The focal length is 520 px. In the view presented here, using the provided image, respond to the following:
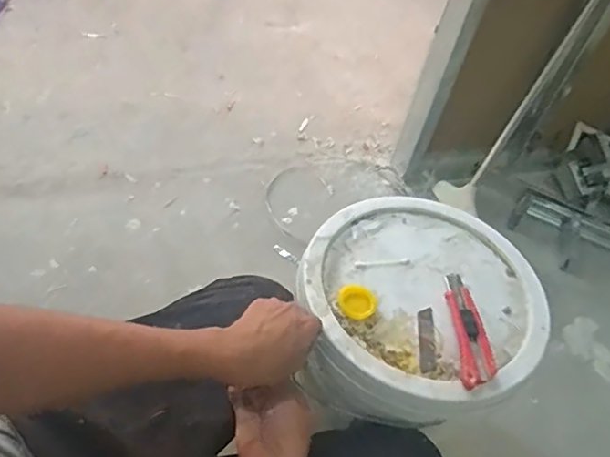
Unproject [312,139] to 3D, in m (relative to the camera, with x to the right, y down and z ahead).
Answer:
(0.015, -0.231, 1.372)

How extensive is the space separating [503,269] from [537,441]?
0.40 metres

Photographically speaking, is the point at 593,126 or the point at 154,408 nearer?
the point at 154,408

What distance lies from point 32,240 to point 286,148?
0.65m

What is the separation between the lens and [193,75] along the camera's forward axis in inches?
58.65

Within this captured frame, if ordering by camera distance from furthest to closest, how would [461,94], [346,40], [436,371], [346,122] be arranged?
[346,40] → [346,122] → [461,94] → [436,371]

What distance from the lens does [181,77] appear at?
4.842 feet

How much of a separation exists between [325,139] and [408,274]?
2.525 ft

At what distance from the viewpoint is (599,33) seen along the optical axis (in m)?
1.06

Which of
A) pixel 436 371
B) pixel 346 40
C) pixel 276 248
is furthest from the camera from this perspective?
pixel 346 40

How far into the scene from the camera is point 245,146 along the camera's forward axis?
1.34 meters

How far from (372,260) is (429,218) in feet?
0.37

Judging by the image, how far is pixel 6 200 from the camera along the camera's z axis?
44.31 inches

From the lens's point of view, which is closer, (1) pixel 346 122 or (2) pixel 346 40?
(1) pixel 346 122

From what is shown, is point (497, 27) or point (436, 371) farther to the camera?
point (497, 27)

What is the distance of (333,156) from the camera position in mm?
1344

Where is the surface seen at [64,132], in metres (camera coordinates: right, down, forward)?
(-0.639, -0.256, 1.316)

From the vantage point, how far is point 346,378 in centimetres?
61.5

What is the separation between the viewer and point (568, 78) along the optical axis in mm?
1173

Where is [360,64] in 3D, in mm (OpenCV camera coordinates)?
(161, -496, 1611)

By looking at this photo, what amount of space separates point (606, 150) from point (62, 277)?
1250 millimetres

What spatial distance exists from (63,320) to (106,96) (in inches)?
45.20

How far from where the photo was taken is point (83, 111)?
1378mm
